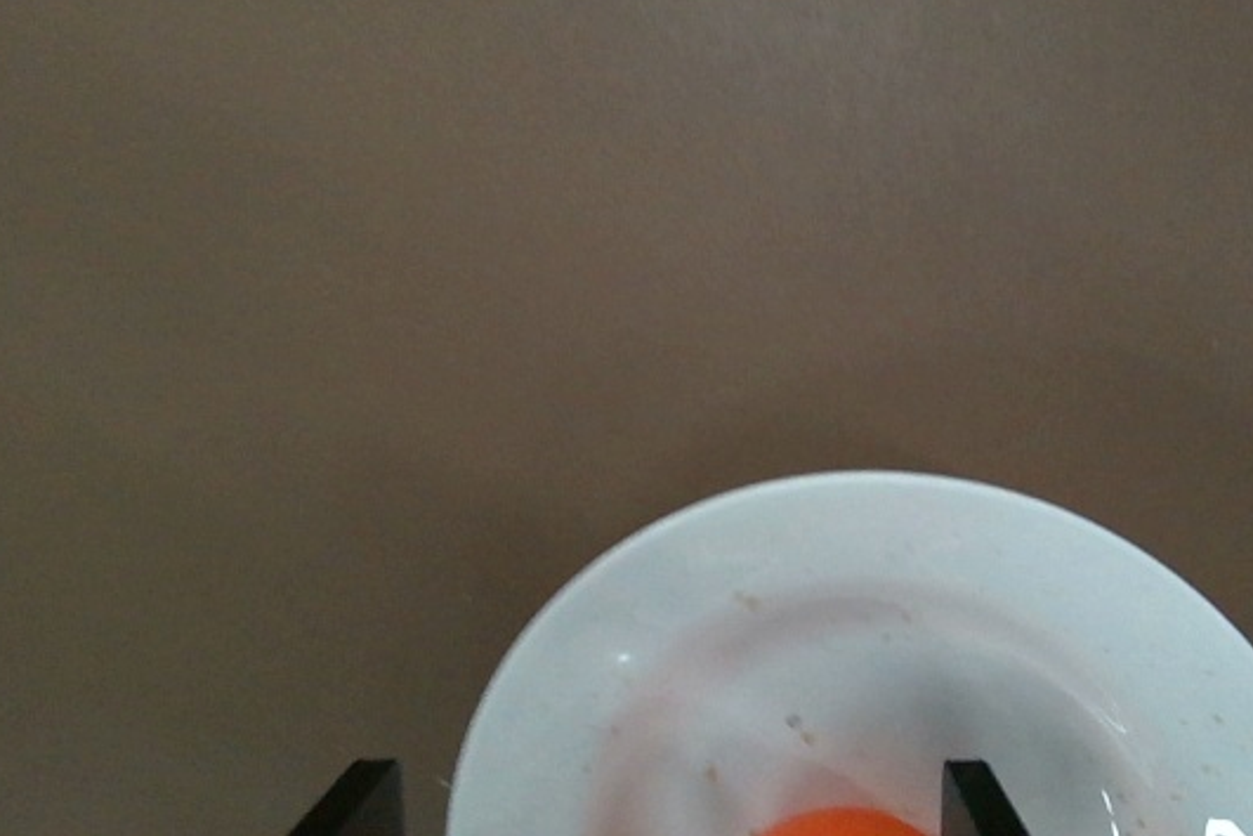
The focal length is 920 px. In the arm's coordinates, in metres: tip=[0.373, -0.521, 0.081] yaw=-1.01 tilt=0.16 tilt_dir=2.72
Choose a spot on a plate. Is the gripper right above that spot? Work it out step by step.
Plate: pixel (789, 648)
Going straight down, the gripper lands at: (730, 622)
Error right in the image ≈ 0.014 m
Error up in the image ≈ -0.009 m
Image right, in the arm's axes = (cos(yaw), sin(yaw)) = (cos(-1.01), sin(-1.01)) = (0.532, -0.847)
Image up, in the arm's axes = (-sin(yaw), cos(yaw)) = (0.847, 0.532)
Move = error right * image right + error up * image up = 0.014 * (0.532, -0.847) + (-0.009) * (0.847, 0.532) = (0.000, -0.017) m
Target = tip + move = (0.373, -0.521) + (0.000, -0.017) = (0.373, -0.538) m
Length of the move = sqrt(0.000^2 + (-0.017)^2) = 0.017 m
Lined up (within 0.02 m)? 0.017 < 0.02, so yes
